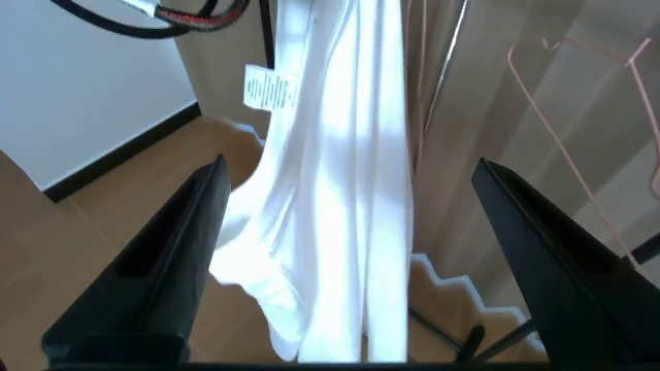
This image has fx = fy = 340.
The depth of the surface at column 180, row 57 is 167.9 cm.
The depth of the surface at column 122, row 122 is 163.2 cm.
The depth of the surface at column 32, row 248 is 140.7 cm.
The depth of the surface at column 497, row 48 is 68.5 cm.
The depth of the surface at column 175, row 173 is 170.1 cm.
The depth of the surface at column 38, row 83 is 128.1 cm.
